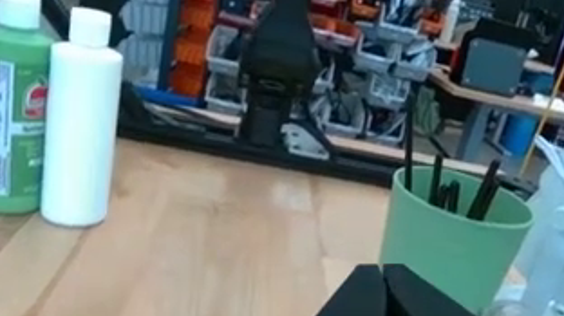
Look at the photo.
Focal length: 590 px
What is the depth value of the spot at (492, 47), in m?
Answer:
2.147 m.
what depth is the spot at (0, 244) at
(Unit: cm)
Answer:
42.2 cm.
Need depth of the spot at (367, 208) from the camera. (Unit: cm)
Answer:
62.5 cm.
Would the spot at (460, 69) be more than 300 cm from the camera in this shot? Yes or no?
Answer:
No.
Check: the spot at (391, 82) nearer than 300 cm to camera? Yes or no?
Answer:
Yes.
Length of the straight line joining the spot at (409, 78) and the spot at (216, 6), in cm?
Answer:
84.7 cm.
